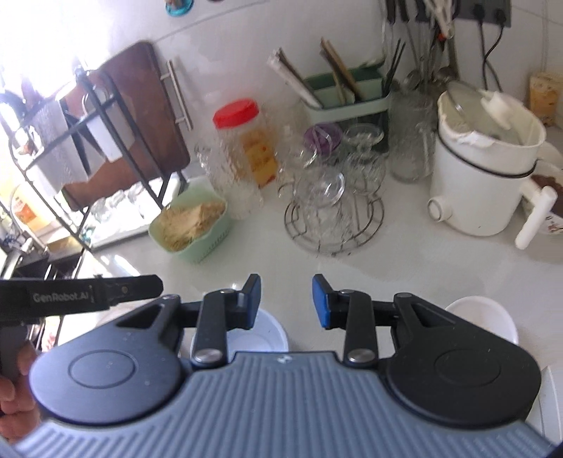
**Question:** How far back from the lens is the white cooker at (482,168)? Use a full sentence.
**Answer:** Seen from the camera, the white cooker at (482,168) lies at a depth of 253 mm.

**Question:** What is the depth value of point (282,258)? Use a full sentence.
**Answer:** Seen from the camera, point (282,258) lies at a depth of 409 mm.

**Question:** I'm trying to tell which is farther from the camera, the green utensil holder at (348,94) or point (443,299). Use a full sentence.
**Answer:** Ranking the green utensil holder at (348,94) and point (443,299) by depth, the farther comes out as the green utensil holder at (348,94).

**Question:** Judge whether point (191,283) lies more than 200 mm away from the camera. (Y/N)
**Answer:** Y

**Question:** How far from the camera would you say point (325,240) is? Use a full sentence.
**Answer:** The z-distance from the camera to point (325,240) is 409 mm.

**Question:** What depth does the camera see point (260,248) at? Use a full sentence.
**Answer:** The z-distance from the camera to point (260,248) is 434 mm.

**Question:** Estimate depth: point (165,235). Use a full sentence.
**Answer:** Along the camera's viewing axis, point (165,235) is 438 mm out.

